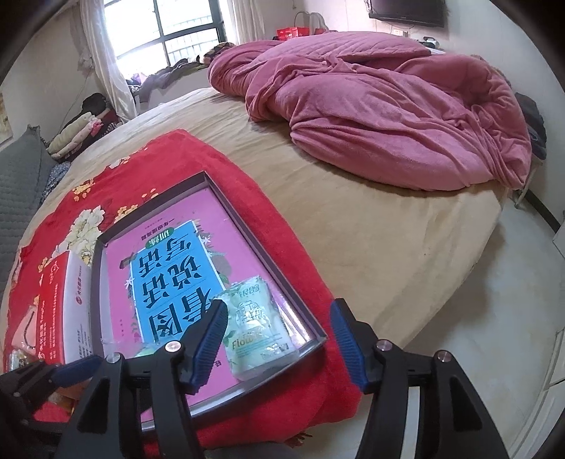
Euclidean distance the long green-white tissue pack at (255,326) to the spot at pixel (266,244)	10 centimetres
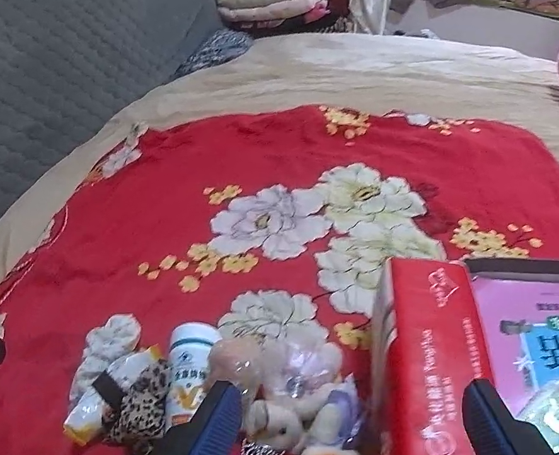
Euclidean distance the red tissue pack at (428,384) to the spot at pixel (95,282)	41 centimetres
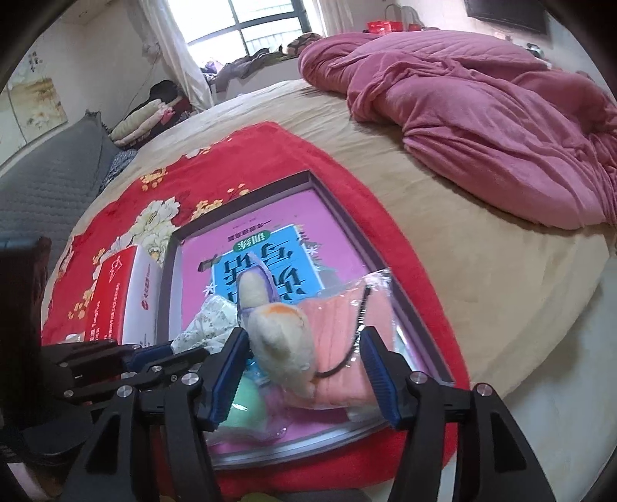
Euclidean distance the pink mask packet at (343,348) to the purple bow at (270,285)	6 centimetres
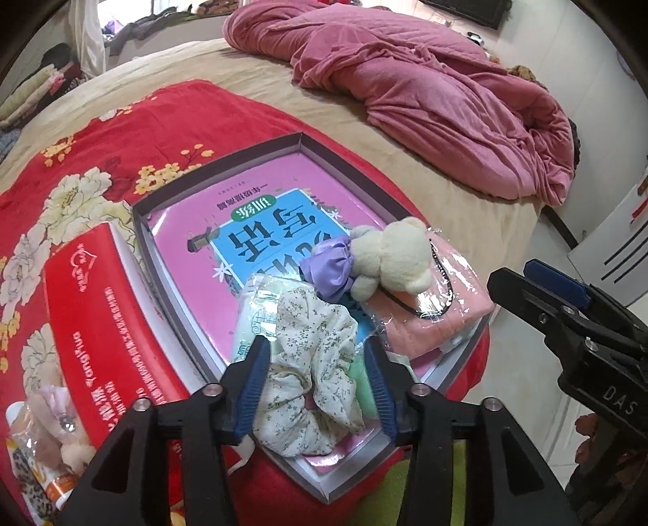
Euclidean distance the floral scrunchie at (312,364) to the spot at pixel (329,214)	17 centimetres
